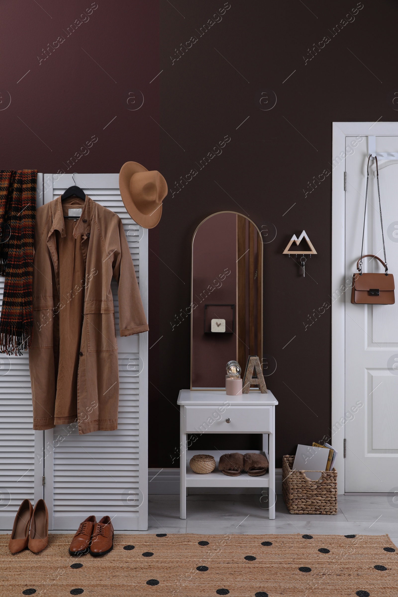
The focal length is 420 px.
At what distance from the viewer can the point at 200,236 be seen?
2584 millimetres

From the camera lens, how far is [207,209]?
8.63 ft

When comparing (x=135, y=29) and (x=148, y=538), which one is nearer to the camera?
(x=148, y=538)

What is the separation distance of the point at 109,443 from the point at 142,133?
1858 millimetres

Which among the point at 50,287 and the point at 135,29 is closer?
the point at 50,287

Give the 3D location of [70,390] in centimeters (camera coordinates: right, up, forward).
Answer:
(-62, -44, 200)

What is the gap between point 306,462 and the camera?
2449mm

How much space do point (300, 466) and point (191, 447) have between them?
665 mm

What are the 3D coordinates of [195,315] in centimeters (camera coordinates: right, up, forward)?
(-2, -11, 257)

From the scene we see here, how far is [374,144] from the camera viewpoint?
8.66ft

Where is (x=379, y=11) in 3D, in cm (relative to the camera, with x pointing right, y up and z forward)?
(114, 181, 262)

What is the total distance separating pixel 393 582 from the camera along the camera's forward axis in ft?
5.51

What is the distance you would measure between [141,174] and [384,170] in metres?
1.58

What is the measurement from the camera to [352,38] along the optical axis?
103 inches

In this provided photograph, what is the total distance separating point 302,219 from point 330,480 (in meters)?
1.55

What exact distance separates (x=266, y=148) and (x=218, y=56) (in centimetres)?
65

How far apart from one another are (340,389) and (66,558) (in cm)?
176

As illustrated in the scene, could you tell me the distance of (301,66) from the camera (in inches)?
104

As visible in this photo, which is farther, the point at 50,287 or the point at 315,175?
the point at 315,175

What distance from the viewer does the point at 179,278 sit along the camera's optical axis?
8.64 ft

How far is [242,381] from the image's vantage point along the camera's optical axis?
2523 millimetres
